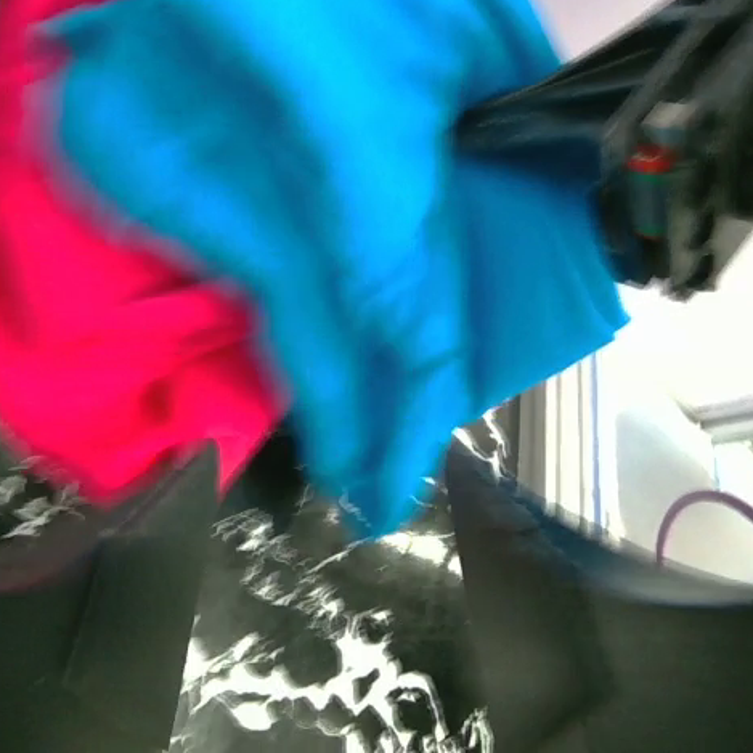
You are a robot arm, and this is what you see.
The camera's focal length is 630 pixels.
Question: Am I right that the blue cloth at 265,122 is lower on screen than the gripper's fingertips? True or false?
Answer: False.

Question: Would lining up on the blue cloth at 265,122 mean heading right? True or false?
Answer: False.

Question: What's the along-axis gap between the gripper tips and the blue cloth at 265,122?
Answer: 6.2 centimeters.

